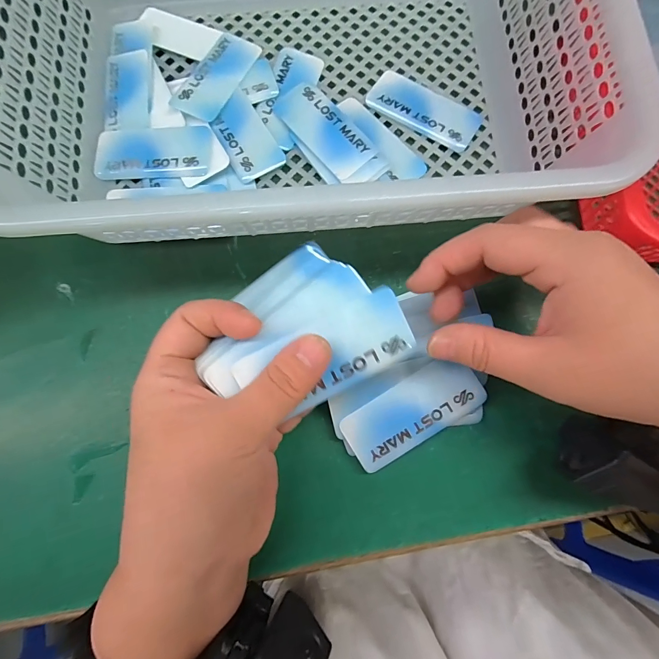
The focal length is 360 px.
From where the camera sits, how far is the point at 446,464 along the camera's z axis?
8.36 inches

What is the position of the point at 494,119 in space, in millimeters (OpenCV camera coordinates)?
(121, -154, 265)

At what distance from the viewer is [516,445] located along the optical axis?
211mm

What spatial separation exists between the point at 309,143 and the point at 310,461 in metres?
0.21

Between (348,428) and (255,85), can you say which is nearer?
(348,428)

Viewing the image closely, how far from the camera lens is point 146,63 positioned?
10.48 inches

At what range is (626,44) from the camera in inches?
7.39

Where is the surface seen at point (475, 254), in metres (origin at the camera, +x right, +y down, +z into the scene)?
(0.064, -0.033, 0.159)

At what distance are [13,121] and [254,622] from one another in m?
0.30

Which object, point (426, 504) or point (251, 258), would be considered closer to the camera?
point (426, 504)

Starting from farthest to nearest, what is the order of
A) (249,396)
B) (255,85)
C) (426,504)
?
(255,85) > (426,504) > (249,396)

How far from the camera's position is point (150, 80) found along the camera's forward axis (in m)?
0.27

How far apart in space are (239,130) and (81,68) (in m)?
0.12

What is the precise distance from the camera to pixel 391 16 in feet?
0.94

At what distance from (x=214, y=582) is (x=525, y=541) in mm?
219

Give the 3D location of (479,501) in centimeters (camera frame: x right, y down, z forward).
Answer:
(8.6, 9.9, 20.7)

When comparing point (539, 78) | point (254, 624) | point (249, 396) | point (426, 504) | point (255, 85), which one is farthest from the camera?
point (255, 85)

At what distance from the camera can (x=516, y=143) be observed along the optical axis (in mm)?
254

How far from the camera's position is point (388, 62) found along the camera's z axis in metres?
0.28

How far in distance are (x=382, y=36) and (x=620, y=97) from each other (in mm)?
180

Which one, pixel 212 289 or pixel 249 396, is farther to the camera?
pixel 212 289

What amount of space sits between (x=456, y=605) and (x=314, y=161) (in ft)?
0.94

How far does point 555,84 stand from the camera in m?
0.23
